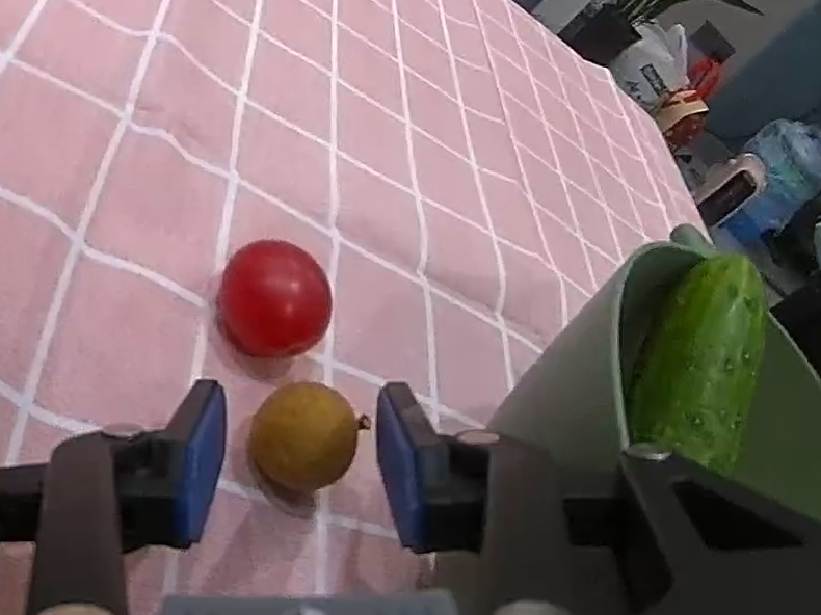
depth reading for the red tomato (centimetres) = 18.9
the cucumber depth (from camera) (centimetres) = 18.3
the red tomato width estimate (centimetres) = 2.8
